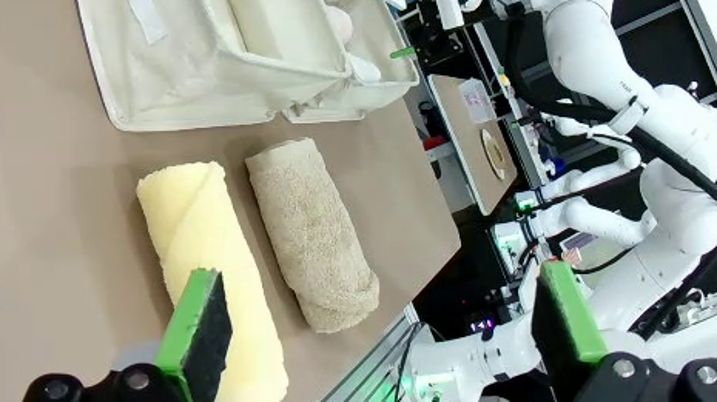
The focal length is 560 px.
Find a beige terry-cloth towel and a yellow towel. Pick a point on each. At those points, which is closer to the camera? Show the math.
Beige terry-cloth towel: at (326, 270), depth ≈ 56.0 cm
Yellow towel: at (193, 222), depth ≈ 41.8 cm
Comparison: 41.8 < 56.0
Closer to the camera: yellow towel
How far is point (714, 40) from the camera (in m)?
3.45
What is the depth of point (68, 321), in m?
0.34
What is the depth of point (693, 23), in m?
3.65
